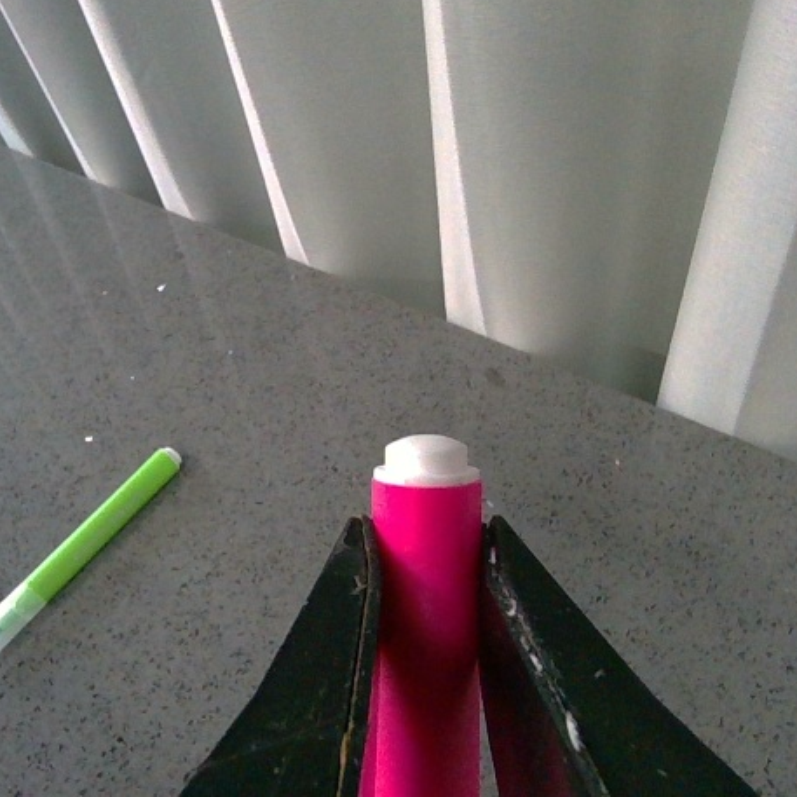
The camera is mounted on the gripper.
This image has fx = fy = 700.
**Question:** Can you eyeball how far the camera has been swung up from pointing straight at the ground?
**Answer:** Roughly 45 deg

